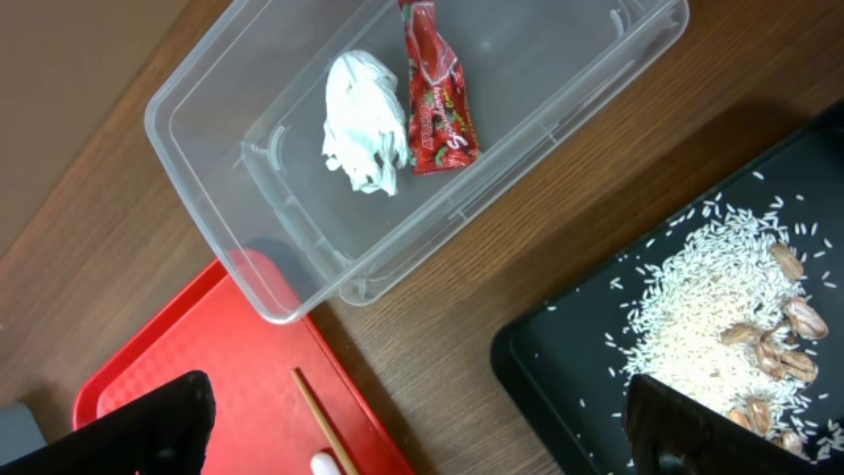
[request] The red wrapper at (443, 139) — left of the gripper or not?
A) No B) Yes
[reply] A
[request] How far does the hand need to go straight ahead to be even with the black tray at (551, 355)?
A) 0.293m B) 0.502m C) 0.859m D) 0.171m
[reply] D
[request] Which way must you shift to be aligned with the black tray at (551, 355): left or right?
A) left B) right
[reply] B
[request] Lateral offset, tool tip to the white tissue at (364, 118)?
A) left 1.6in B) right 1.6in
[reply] A
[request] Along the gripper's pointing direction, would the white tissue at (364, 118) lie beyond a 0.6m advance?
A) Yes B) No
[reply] B
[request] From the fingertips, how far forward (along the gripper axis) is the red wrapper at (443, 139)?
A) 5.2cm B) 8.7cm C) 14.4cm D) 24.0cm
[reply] D
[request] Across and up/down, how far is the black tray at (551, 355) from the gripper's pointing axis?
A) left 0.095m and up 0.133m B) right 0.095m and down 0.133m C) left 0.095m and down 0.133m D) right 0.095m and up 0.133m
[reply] B
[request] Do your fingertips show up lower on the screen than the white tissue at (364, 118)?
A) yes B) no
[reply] A
